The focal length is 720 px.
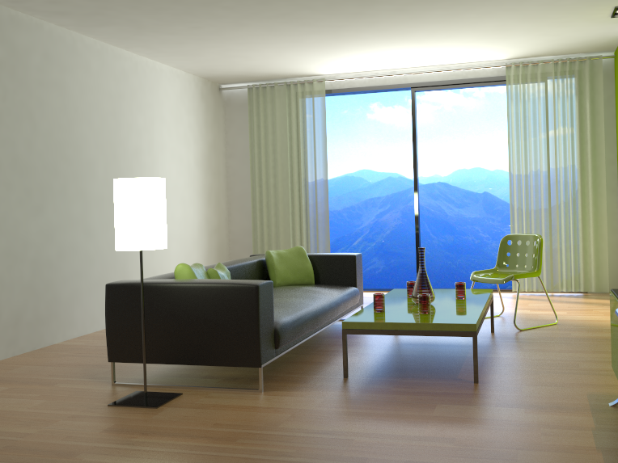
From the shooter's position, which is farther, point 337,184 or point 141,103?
point 337,184

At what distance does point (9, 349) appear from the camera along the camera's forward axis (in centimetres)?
542

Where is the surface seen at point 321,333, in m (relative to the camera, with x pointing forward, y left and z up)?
(5.99, -0.10, -0.85)

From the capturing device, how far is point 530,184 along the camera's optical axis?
314 inches

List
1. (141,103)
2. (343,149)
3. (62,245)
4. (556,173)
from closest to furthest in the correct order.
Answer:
1. (62,245)
2. (141,103)
3. (556,173)
4. (343,149)

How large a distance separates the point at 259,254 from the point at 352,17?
89.5 inches

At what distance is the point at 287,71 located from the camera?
8.29 meters

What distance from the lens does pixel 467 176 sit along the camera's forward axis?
14.3 meters

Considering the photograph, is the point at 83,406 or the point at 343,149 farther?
the point at 343,149

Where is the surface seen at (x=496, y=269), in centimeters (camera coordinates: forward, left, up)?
(637, -167, -34)

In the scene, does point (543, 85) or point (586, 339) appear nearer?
point (586, 339)

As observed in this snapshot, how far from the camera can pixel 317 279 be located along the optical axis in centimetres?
643

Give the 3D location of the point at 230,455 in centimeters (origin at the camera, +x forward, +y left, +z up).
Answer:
(312, 34, -96)

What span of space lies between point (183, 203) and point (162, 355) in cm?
393

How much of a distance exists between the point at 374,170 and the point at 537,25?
831cm

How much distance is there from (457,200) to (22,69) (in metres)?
10.3

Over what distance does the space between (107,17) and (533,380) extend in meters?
4.23

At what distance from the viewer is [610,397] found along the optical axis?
379 cm

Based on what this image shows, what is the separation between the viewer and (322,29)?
250 inches

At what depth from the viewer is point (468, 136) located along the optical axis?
14.3m

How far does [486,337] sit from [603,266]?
2878 mm

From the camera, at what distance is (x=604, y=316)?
6.35 m

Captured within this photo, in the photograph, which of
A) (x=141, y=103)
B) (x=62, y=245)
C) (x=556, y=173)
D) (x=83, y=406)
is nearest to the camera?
(x=83, y=406)
